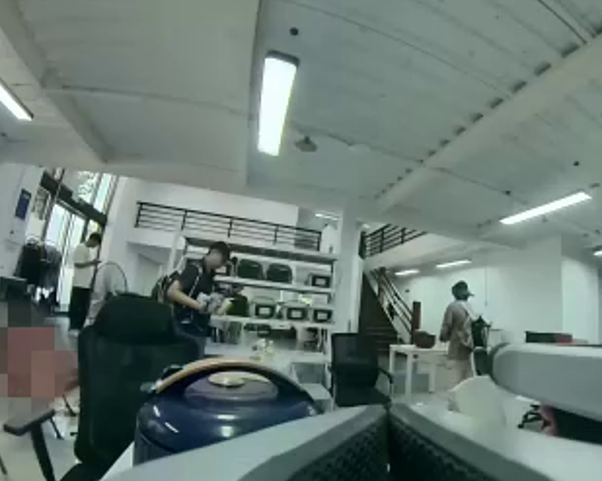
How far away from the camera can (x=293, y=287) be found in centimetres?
341.9

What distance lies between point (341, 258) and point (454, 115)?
230.8 cm

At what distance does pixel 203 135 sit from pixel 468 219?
383.9cm

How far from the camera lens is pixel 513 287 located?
4052mm

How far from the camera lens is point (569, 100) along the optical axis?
1.52 meters

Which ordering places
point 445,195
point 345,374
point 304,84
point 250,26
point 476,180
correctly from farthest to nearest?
1. point 445,195
2. point 476,180
3. point 345,374
4. point 304,84
5. point 250,26

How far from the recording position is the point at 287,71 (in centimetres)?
166.4

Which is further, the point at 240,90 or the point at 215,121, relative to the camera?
the point at 215,121

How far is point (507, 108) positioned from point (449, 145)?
2.447 ft

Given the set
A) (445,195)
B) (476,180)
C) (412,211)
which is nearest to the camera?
(476,180)

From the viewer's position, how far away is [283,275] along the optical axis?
3.46 m

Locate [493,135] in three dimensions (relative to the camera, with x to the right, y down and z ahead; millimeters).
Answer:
(1551, -932, 2042)

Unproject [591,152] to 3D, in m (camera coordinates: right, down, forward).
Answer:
(2.729, -0.960, 1.920)

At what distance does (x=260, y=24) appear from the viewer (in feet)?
5.49

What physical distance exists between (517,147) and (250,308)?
10.830ft

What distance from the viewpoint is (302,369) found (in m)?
3.83

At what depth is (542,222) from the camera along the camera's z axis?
11.680 ft

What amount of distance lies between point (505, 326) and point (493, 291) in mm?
671

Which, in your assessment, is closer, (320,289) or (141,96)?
(141,96)

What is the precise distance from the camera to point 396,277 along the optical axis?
6280mm

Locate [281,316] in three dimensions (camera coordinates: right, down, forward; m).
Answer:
(-0.244, 0.872, 3.404)

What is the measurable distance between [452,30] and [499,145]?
136.7 cm

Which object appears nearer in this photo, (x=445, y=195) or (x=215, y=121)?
(x=215, y=121)
